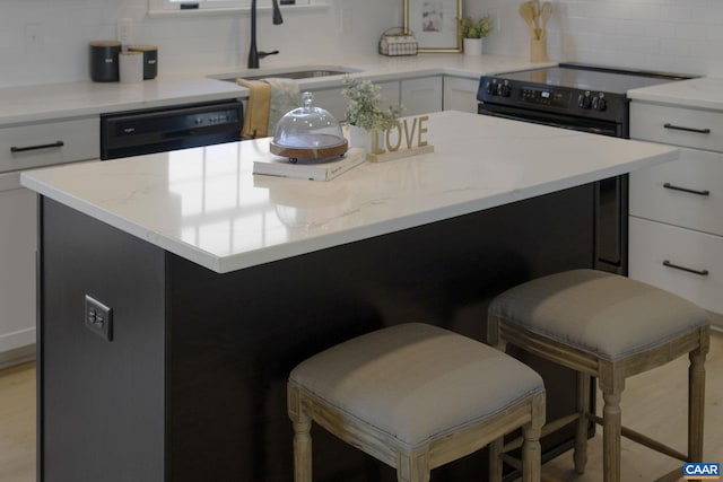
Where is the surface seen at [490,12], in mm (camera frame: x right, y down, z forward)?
(720, -1271, 5902)

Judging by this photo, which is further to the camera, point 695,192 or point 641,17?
point 641,17

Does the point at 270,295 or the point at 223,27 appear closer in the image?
the point at 270,295

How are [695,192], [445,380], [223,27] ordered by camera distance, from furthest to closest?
[223,27] → [695,192] → [445,380]

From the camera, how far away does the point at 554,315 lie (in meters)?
2.77

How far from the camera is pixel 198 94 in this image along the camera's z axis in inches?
173

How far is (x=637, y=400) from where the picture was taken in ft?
12.7

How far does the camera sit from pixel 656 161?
3.10 metres

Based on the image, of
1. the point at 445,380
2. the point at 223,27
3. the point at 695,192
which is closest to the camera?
the point at 445,380

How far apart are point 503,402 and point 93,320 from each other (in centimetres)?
101

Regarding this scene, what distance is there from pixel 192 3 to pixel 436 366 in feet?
10.8

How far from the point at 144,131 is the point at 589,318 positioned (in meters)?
2.15

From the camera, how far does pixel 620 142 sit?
129 inches

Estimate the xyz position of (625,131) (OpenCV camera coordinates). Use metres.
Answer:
(1.14, -0.47, 4.59)

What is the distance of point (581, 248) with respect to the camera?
338 centimetres

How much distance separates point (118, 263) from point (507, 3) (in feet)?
12.6

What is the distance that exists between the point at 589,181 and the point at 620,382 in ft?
1.86

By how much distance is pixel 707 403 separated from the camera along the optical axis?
3840mm

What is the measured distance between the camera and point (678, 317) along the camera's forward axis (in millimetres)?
2805

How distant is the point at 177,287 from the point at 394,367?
51cm

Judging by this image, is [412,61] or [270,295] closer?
[270,295]

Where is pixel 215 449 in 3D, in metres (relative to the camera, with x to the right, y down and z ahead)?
(-0.34, 0.49, 2.49)

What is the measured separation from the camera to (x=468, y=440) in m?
2.27
